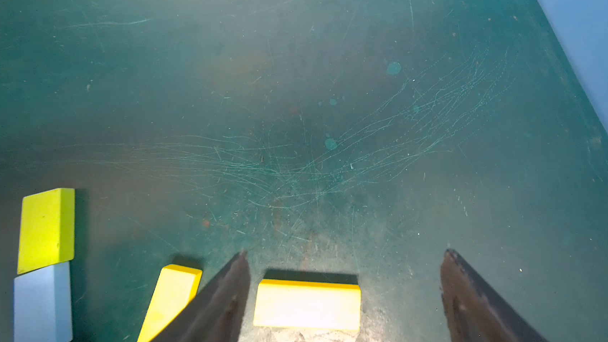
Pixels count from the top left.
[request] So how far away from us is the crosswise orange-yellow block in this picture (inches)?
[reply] Around 8 inches.
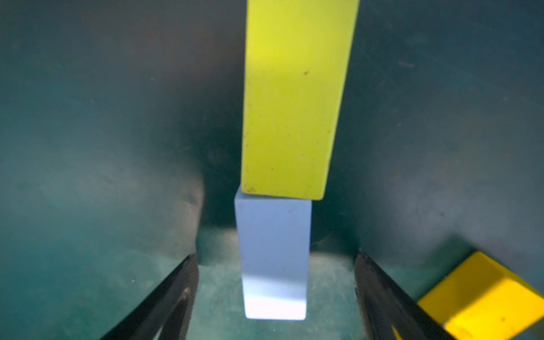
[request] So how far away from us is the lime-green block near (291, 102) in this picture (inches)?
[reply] Around 2 inches.
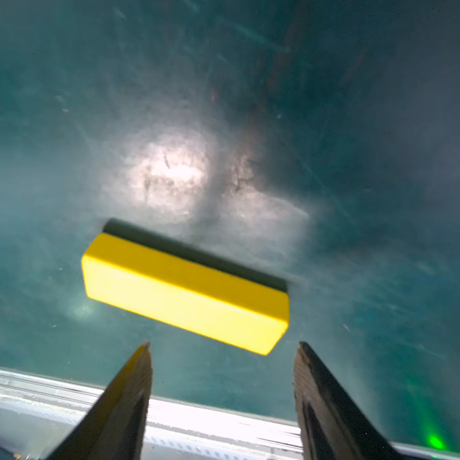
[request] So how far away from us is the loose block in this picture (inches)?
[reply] Around 4 inches.
